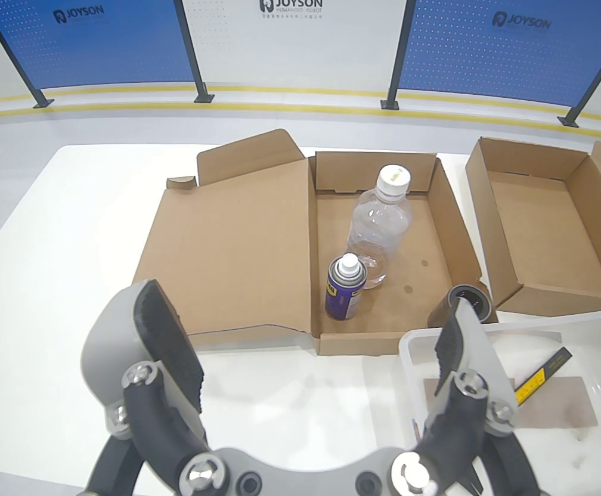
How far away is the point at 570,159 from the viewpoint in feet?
1.685

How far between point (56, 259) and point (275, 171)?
1.272 ft

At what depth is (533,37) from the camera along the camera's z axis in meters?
1.890

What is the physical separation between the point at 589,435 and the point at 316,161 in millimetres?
532

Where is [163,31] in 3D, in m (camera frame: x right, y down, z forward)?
(-0.967, -1.524, 2.124)

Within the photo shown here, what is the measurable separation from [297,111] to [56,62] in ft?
6.474

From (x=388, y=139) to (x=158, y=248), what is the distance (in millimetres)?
1967

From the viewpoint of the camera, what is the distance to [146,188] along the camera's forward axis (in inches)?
21.92

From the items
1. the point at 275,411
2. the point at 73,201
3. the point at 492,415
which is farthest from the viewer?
the point at 73,201

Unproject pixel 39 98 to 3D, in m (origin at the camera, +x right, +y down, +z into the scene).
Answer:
(-2.290, -1.326, 2.550)

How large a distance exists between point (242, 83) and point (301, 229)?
7.835ft

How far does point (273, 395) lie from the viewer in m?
0.328

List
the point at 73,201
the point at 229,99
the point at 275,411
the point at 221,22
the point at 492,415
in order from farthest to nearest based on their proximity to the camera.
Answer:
the point at 229,99
the point at 221,22
the point at 73,201
the point at 275,411
the point at 492,415

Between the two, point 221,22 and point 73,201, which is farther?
point 221,22

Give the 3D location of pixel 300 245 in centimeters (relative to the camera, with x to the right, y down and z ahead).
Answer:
(0.1, -0.3, 38.5)

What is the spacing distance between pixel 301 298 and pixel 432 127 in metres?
2.275

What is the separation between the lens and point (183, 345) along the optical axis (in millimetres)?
110

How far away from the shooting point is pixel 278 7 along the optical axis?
6.462 ft

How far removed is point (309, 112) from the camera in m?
2.299

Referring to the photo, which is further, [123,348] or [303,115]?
[303,115]

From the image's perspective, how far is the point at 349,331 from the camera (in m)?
0.373

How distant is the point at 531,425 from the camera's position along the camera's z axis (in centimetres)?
29.4

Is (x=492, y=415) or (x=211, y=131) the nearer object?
(x=492, y=415)
